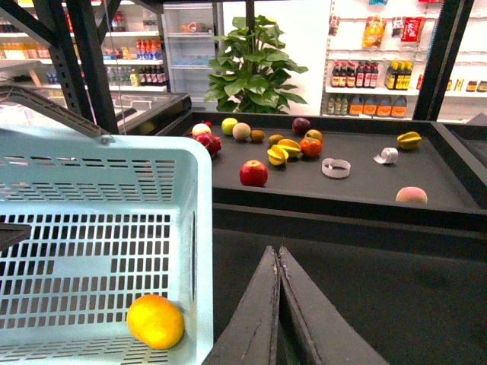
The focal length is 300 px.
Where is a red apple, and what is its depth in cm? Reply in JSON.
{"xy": [253, 173], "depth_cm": 103.1}
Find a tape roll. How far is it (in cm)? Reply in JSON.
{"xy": [335, 168], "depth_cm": 113.9}
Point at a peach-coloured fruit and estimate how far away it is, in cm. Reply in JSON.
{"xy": [411, 195], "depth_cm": 88.4}
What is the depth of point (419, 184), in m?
1.03
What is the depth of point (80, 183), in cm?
44.9
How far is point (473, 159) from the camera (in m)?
1.04
